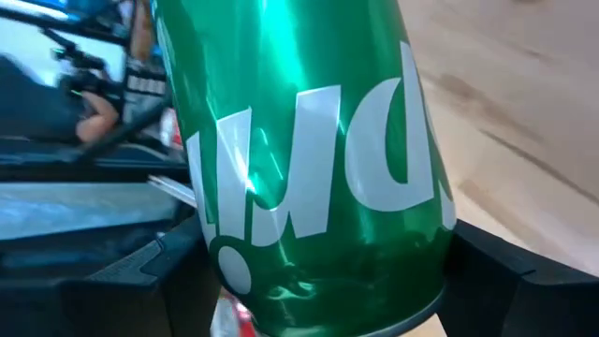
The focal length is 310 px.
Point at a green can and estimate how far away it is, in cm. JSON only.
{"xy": [328, 212], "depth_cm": 6.0}
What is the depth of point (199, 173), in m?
0.069
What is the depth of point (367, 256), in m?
0.061
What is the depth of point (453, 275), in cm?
7.9
